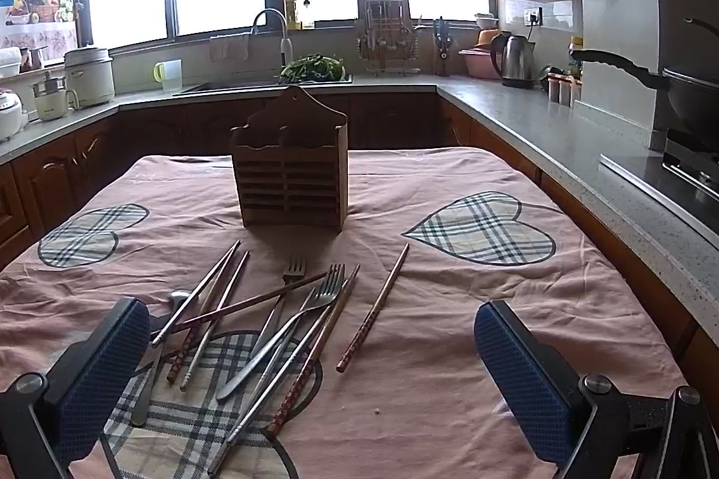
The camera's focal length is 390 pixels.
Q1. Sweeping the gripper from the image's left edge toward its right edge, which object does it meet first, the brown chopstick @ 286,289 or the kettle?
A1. the brown chopstick

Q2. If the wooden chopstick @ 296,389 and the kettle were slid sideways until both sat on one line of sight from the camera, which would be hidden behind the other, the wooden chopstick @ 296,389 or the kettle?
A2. the kettle

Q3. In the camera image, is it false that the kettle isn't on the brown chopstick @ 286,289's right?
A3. yes

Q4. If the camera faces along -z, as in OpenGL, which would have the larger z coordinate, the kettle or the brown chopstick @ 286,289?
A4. the brown chopstick

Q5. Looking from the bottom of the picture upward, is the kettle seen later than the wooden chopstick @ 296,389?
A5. yes

